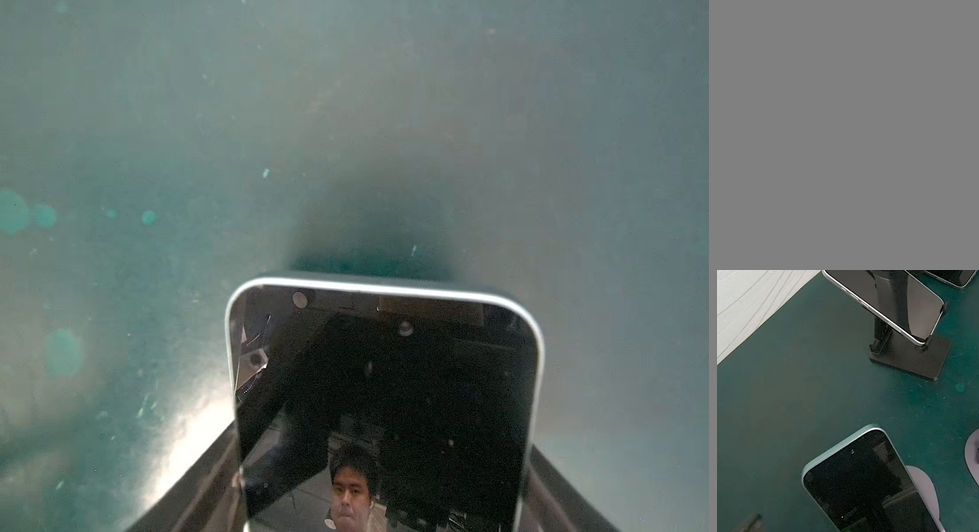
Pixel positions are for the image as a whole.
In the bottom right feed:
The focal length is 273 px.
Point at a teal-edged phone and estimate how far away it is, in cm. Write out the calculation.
Pixel: (870, 504)
Endpoints: (839, 531), (914, 482)
Span in the image = sqrt((914 - 839)^2 + (531 - 482)^2) = 90 px
Real span ≈ 7.0 cm
Distance = focal length * real span / span in the image = 273 * 7.0 / 90 = 21.2 cm
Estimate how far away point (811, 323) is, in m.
0.499
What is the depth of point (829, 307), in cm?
51.2
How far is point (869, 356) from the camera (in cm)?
42.7
